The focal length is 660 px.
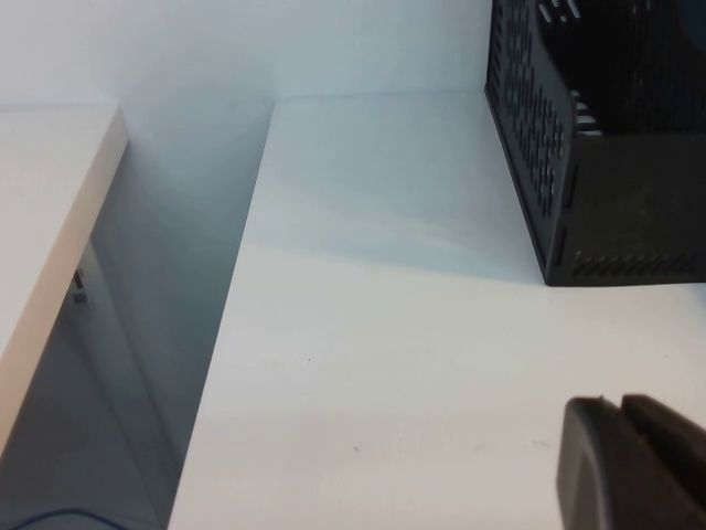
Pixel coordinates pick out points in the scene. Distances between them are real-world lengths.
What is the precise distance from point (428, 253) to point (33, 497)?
85.4 centimetres

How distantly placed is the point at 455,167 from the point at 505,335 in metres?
0.18

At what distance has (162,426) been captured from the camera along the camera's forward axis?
0.90m

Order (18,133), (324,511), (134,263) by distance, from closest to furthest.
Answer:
(324,511) → (18,133) → (134,263)

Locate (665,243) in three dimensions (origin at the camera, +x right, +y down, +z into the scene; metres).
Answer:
(0.172, -0.017, 0.365)

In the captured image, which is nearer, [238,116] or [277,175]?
[277,175]

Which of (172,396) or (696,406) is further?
(172,396)

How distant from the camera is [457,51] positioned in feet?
1.90

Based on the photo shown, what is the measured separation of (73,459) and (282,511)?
2.497 ft

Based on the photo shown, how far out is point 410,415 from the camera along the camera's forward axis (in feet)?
1.05

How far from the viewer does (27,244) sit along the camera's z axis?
45.6cm

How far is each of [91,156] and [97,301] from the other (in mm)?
198

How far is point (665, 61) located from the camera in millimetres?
458

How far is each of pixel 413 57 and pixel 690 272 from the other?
1.014 ft

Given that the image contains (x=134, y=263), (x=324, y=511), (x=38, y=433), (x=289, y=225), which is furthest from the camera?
(x=38, y=433)

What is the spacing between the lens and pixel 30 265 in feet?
1.43

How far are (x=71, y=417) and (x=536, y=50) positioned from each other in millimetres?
740

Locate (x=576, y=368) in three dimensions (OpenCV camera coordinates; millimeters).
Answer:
(114, 47, 337)

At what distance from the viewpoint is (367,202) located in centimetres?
46.7

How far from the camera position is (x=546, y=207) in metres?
0.39

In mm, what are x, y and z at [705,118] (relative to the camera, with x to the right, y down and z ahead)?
(214, -93, 403)

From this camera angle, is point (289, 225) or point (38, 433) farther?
point (38, 433)

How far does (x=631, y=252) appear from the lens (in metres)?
0.37
